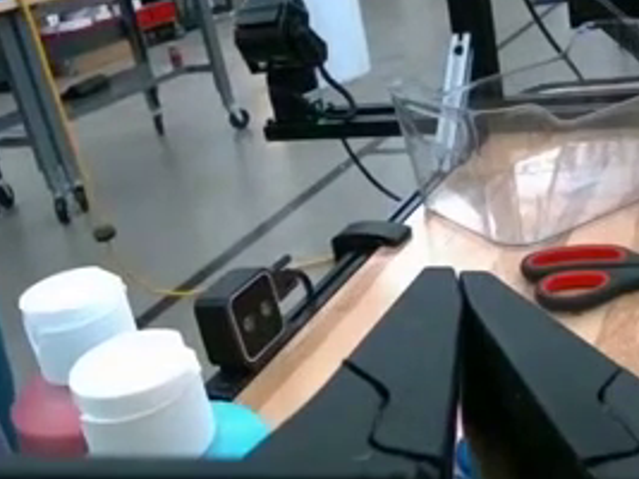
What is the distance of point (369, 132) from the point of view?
911mm

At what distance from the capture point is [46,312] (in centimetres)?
22.2

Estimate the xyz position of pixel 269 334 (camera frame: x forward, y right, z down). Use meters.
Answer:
(0.495, -0.030, 0.057)

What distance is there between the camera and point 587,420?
64 millimetres

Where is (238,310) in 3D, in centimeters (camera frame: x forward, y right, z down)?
(46.7, -4.6, 4.0)

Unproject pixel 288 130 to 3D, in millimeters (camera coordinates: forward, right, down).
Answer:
(934, -36, -131)

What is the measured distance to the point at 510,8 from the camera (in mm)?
784

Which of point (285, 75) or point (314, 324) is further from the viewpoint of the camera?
point (285, 75)

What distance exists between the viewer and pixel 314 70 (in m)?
0.906

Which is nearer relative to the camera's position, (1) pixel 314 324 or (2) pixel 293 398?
(2) pixel 293 398

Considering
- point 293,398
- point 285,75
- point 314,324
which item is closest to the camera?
point 293,398

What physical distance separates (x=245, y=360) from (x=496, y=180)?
21.3 cm

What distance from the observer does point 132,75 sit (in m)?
3.653

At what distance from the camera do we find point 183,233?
2741mm

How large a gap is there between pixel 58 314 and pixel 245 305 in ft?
0.835

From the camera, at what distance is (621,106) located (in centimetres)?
55.3

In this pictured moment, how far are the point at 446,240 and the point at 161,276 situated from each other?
6.300 ft

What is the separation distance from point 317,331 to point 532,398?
44.8 cm

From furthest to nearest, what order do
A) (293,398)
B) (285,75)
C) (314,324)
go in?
1. (285,75)
2. (314,324)
3. (293,398)

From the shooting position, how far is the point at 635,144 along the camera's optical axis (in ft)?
1.877

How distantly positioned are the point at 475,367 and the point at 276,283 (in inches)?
16.60

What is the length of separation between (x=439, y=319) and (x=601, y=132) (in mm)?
516
